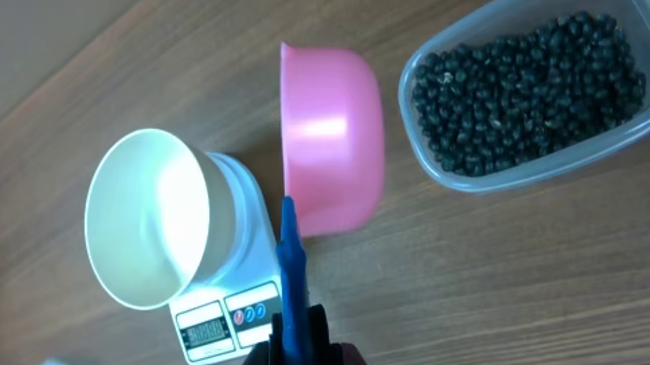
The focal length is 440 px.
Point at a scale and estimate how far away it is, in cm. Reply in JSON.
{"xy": [223, 307], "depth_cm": 45.2}
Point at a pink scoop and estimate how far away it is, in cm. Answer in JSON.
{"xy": [331, 91], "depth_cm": 13.9}
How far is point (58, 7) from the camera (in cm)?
55.7
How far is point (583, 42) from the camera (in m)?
0.299
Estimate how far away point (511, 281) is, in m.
0.341
